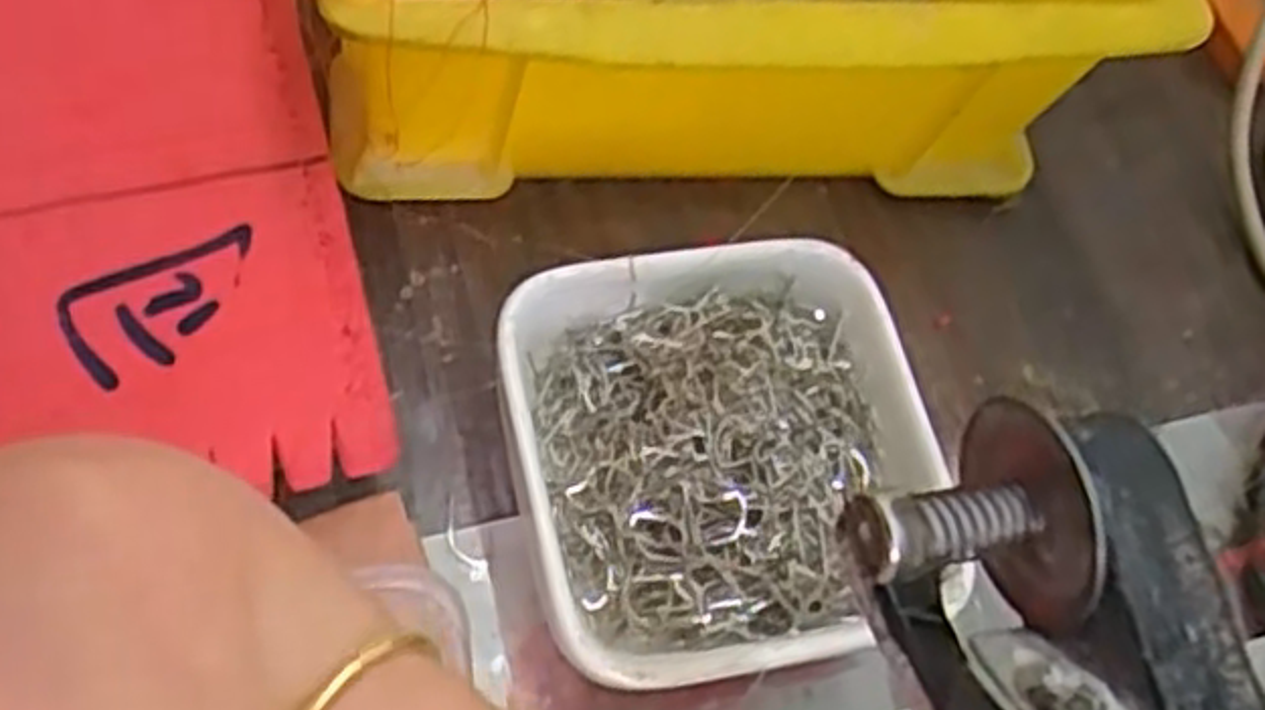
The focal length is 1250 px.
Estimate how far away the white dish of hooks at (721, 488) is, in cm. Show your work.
Endpoints: (511, 470), (949, 470)
Real size ~ 8.8 cm
Size in the image = 949 - 511 = 438 px
Distance from the camera = focal length * real size / size in the image = 1250 * 8.8 / 438 = 25.1 cm
